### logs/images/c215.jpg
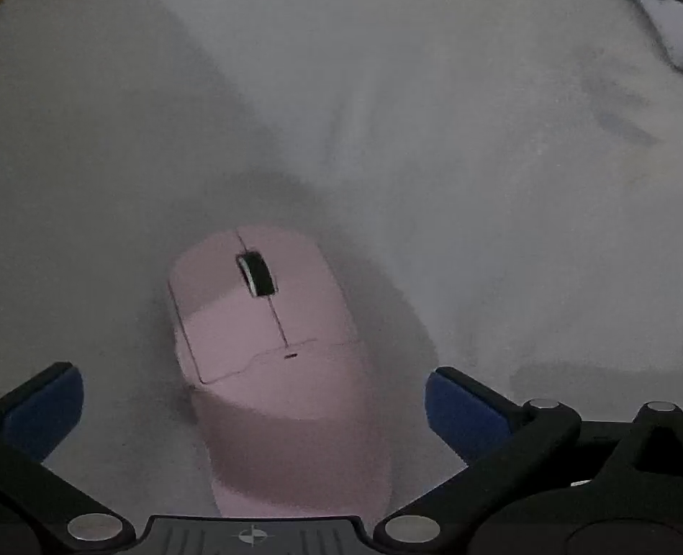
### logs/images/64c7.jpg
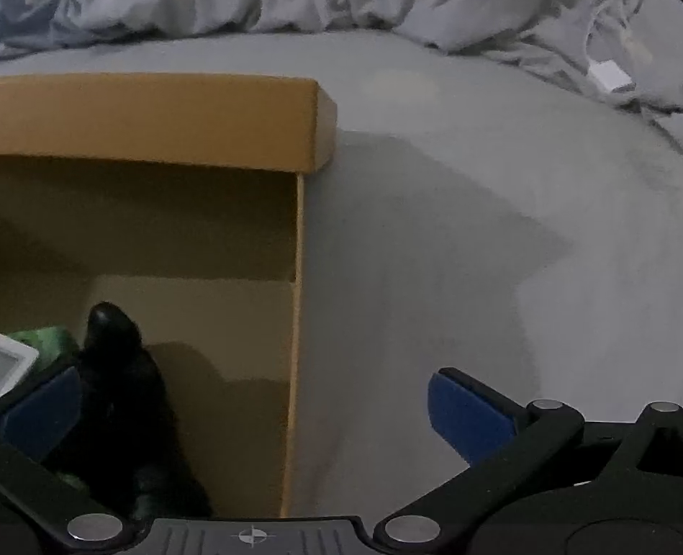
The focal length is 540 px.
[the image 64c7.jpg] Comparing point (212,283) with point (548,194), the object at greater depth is point (548,194).
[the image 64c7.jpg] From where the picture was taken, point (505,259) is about 399 mm away.
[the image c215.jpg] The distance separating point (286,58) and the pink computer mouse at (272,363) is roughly 160 mm.
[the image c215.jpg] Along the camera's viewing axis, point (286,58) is 226 mm out.
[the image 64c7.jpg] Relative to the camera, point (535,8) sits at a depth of 705 mm.
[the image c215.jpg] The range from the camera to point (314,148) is 210 mm.
